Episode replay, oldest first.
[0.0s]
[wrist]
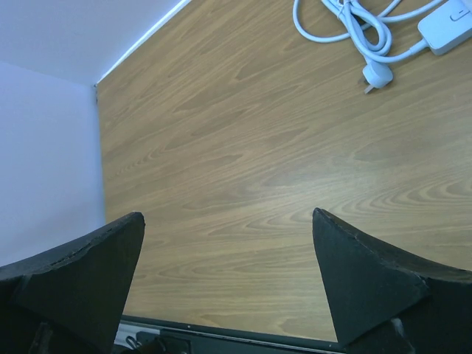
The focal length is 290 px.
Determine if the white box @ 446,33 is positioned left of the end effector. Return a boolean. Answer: False
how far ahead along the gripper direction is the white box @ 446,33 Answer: 10.0 in.
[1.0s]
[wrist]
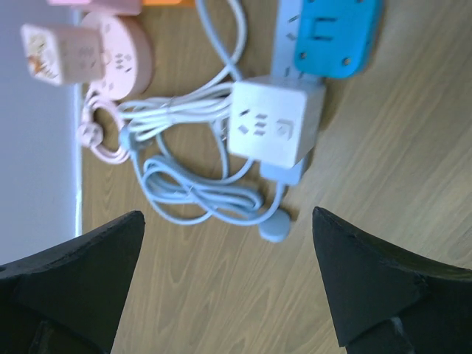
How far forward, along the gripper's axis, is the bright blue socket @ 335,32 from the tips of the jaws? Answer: 5.3 in.
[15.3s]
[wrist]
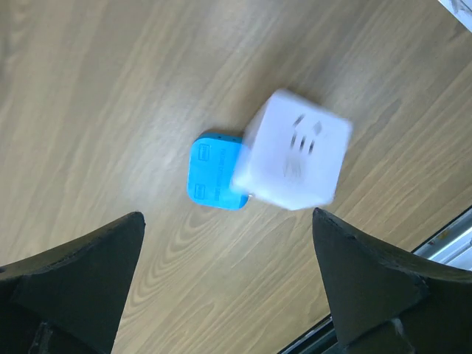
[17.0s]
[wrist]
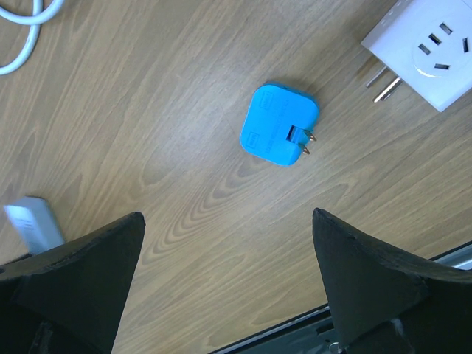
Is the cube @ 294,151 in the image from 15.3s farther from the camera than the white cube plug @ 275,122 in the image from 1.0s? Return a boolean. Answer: False
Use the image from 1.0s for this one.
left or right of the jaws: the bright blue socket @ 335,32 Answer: Right.
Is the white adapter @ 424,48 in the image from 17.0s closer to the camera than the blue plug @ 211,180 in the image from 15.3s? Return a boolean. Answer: True
